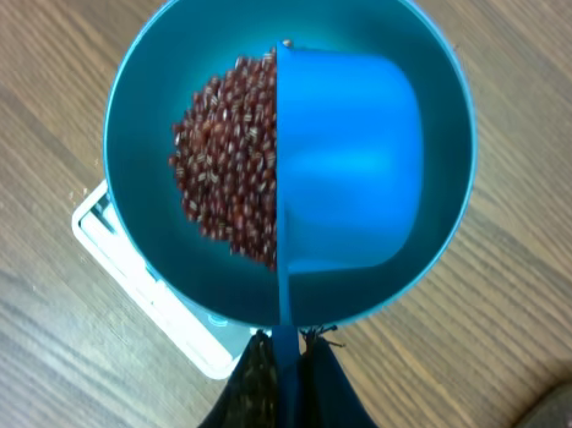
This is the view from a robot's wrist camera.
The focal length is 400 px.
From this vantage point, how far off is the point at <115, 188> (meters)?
0.183 m
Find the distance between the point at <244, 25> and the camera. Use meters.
0.210 m
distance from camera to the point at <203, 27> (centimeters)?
19.9 cm
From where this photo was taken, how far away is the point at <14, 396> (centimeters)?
29.7 cm
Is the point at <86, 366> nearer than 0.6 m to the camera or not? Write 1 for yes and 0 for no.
1
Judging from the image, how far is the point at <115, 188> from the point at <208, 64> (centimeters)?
8.9 cm
